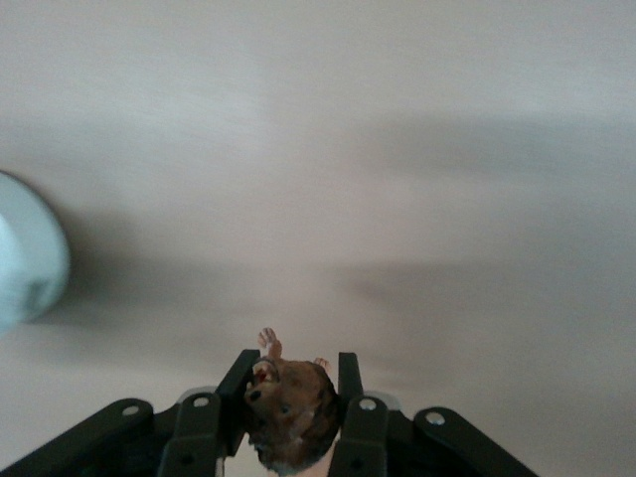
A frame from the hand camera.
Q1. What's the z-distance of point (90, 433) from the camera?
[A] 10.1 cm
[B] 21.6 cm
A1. [A]

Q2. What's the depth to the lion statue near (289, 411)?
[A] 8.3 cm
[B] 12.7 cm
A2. [B]

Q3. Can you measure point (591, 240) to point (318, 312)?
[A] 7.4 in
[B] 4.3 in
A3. [A]

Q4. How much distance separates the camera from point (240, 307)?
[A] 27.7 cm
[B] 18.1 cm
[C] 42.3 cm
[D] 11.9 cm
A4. [A]

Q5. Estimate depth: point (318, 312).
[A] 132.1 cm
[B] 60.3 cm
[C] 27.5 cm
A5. [C]

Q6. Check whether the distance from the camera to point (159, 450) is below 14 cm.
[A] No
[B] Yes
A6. [B]

